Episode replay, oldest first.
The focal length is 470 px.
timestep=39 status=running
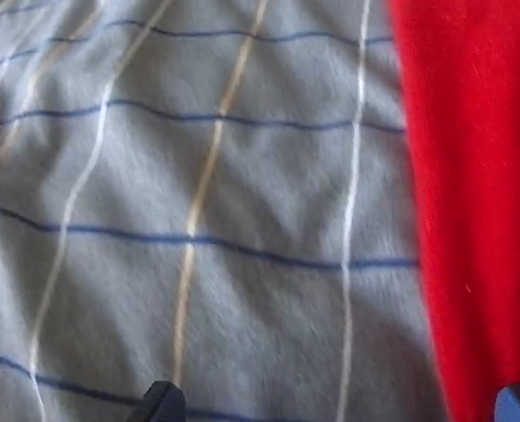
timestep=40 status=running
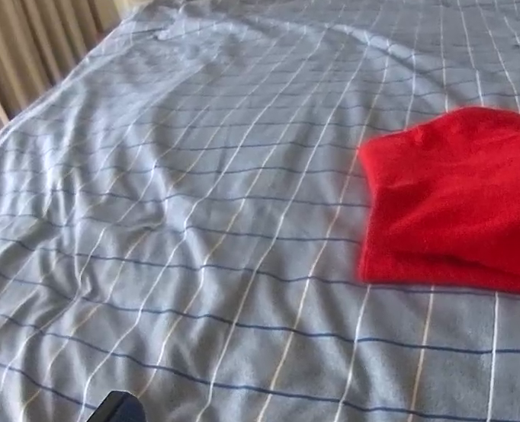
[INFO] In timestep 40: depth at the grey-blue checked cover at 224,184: 51.9 centimetres
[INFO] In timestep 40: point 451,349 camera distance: 28.7 centimetres
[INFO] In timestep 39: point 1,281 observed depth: 14.2 centimetres
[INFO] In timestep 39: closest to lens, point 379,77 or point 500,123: Point 500,123
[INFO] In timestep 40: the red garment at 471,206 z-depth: 34.0 centimetres
